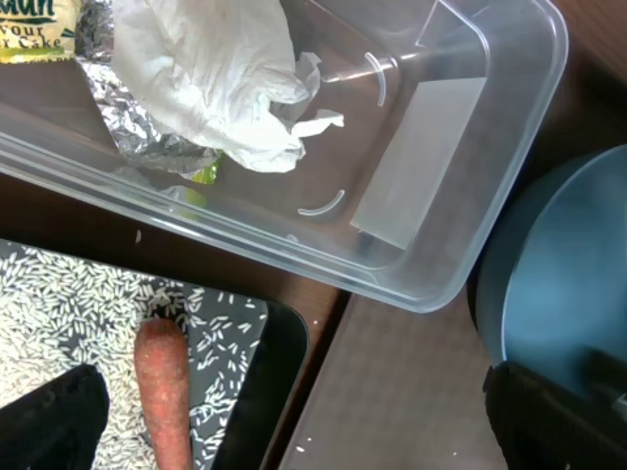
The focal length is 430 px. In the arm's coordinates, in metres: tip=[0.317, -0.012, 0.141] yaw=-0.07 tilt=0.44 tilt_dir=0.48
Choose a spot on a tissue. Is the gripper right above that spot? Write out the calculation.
Tissue: pixel (207, 69)
Going straight down, the gripper lands at: (189, 237)
Offset right in the picture: about 0.001 m
Offset up in the picture: about 0.078 m
Picture right, in the arm's axes = (cos(yaw), sin(yaw)) = (cos(-0.07), sin(-0.07)) = (0.998, -0.070)
Picture up, in the arm's axes = (-sin(yaw), cos(yaw)) = (0.070, 0.998)
Move = offset right * picture right + offset up * picture up = 0.001 * (0.998, -0.070) + 0.078 * (0.070, 0.998) = (0.006, 0.078) m
Goal = tip + move = (0.317, -0.012) + (0.006, 0.078) = (0.323, 0.066) m
Length of the move = sqrt(0.006^2 + 0.078^2) = 0.078 m
Lined up (within 0.02 m)? 0.078 >= 0.02, so no
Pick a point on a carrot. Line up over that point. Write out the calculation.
Carrot: pixel (161, 350)
Going straight down, the gripper lands at: (189, 237)
Offset right in the picture: about -0.020 m
Offset up in the picture: about -0.049 m
Picture right, in the arm's axes = (cos(yaw), sin(yaw)) = (cos(-0.07), sin(-0.07)) = (0.998, -0.070)
Picture up, in the arm's axes = (-sin(yaw), cos(yaw)) = (0.070, 0.998)
Move = offset right * picture right + offset up * picture up = -0.020 * (0.998, -0.070) + (-0.049) * (0.070, 0.998) = (-0.023, -0.048) m
Goal = tip + move = (0.317, -0.012) + (-0.023, -0.048) = (0.294, -0.060) m
Length of the move = sqrt((-0.023)^2 + (-0.048)^2) = 0.053 m
Already lined up (within 0.02 m)? 0.053 >= 0.02, so no
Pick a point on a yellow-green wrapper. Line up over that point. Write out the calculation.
Yellow-green wrapper: pixel (0, 31)
Going straight down, the gripper lands at: (189, 237)
Offset right in the picture: about -0.073 m
Offset up in the picture: about 0.095 m
Picture right, in the arm's axes = (cos(yaw), sin(yaw)) = (cos(-0.07), sin(-0.07)) = (0.998, -0.070)
Picture up, in the arm's axes = (-sin(yaw), cos(yaw)) = (0.070, 0.998)
Move = offset right * picture right + offset up * picture up = -0.073 * (0.998, -0.070) + 0.095 * (0.070, 0.998) = (-0.066, 0.100) m
Goal = tip + move = (0.317, -0.012) + (-0.066, 0.100) = (0.251, 0.088) m
Length of the move = sqrt((-0.066)^2 + 0.100^2) = 0.120 m
Already lined up (within 0.02 m)? 0.120 >= 0.02, so no
